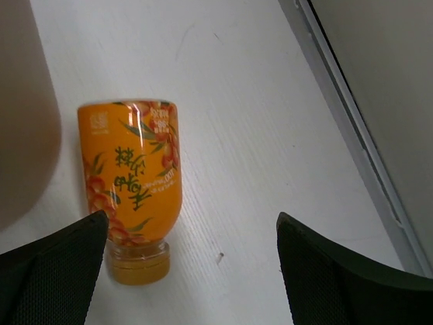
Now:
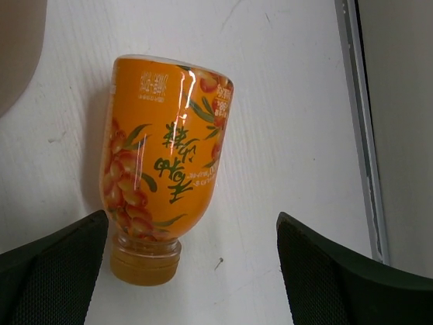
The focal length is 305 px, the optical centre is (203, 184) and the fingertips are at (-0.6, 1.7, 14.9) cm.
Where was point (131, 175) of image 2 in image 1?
[101, 195]
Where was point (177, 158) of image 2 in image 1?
[130, 173]
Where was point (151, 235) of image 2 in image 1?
[130, 240]
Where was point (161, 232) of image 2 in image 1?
[136, 236]
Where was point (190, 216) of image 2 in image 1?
[160, 218]
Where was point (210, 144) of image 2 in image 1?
[158, 156]
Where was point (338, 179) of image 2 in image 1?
[326, 158]
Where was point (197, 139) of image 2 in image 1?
[143, 155]
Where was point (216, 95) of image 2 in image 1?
[151, 117]
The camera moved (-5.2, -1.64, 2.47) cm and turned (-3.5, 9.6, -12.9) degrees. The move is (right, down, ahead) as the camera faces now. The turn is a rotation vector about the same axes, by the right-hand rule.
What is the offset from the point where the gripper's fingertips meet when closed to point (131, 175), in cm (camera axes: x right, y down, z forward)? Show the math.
In image 1: (101, 195)
Lens distortion: small
Without the rotation = (101, 195) rotated by (3.5, -9.6, 12.9) degrees = (43, 146)
Parallax in x = 43 - 131 = -88 px
Pixels from centre = 43 - 203 = -160 px
Depth = (focal length * move right - pixels from centre * move ahead) / parallax = (305 * (-5.2) - (-160) * 2.47) / (-88) = (-1586 - (-395.2)) / (-88) = -1190.8 / (-88) = 13.5 cm
Right of the camera = (x - centre x) * depth / focal length = (131 - 203) * 13.5 / 305 = -3.2 cm
Down from the camera = (y - centre y) * depth / focal length = (175 - 184) * 13.5 / 305 = -0.4 cm
From the fingertips = (right, down, depth) - fingertips = (-3.2, -0.4, 13.5) - (-0.6, 1.7, 14.9) = (-2.6, -2.1, -1.4) cm
Between the fingers? no
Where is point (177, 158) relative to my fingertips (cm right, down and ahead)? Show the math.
In image 1: (130, 173)
Lens distortion: small
Without the rotation = (130, 173) rotated by (3.5, -9.6, 12.9) degrees = (80, 130)
Parallax in x = 80 - 177 = -97 px
Pixels from centre = 80 - 203 = -123 px
Depth = (focal length * move right - pixels from centre * move ahead) / parallax = (305 * (-5.2) - (-123) * 2.47) / (-97) = (-1586 - (-303.81)) / (-97) = -1282.19 / (-97) = 13.2 cm
Right of the camera = (x - centre x) * depth / focal length = (177 - 203) * 13.2 / 305 = -1.1 cm
Down from the camera = (y - centre y) * depth / focal length = (158 - 184) * 13.2 / 305 = -1.1 cm
From the fingertips = (right, down, depth) - fingertips = (-1.1, -1.1, 13.2) - (-0.6, 1.7, 14.9) = (-0.5, -2.8, -1.7) cm
Between the fingers? no
